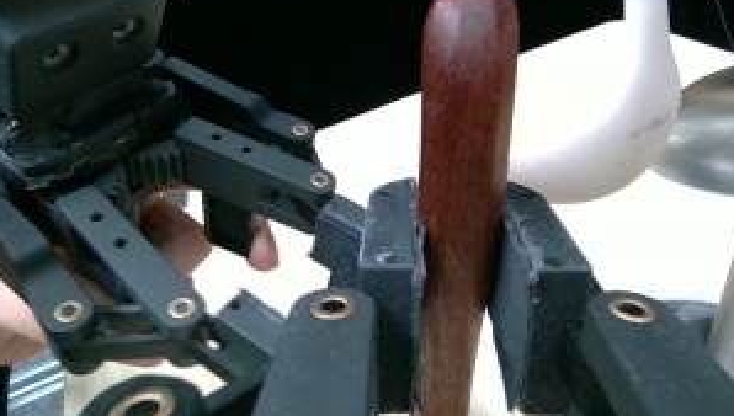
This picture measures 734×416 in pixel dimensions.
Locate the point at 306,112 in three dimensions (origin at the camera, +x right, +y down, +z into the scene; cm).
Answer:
(-12.6, -20.5, 113.8)

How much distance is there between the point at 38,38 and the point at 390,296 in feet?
0.38

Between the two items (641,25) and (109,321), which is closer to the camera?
(109,321)

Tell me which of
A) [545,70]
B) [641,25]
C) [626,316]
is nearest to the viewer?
[626,316]

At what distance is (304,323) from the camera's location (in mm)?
66

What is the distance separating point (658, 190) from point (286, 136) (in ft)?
0.94

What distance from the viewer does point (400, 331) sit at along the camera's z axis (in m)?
0.07

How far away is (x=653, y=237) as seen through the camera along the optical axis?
12.72 inches

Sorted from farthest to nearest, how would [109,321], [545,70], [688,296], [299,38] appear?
[299,38], [545,70], [688,296], [109,321]

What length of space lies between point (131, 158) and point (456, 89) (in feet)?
0.41

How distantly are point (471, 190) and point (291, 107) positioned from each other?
107.8 cm

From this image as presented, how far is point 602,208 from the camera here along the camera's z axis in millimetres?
352

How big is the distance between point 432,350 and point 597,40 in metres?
0.55

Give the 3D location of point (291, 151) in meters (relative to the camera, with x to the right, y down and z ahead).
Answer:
(-0.024, -0.019, 0.178)

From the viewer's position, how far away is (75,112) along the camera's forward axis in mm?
156

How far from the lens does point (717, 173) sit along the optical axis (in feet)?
0.71

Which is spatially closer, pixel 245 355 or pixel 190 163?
pixel 245 355

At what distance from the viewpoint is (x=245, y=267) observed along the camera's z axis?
1.228 ft

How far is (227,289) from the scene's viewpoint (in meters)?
0.36

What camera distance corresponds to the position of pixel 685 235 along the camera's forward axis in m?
0.32

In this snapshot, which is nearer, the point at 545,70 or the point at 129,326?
the point at 129,326

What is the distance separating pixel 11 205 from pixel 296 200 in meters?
0.07

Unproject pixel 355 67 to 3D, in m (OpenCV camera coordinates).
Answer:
(-0.022, -0.297, 1.122)
